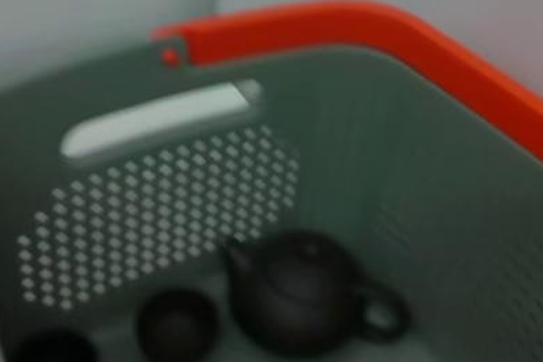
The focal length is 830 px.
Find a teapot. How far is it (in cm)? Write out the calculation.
Pixel: (299, 295)
Opposite edges: (230, 304), (374, 283)
Apparent size = sqrt((374 - 230)^2 + (304 - 283)^2) = 146 px
Real size: about 8.4 cm
Depth = focal length * real size / apparent size = 830 * 8.4 / 146 = 47.8 cm
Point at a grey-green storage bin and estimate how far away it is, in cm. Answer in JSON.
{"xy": [524, 240], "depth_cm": 39.2}
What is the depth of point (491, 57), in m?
0.457
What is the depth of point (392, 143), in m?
0.448
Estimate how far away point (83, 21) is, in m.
0.701
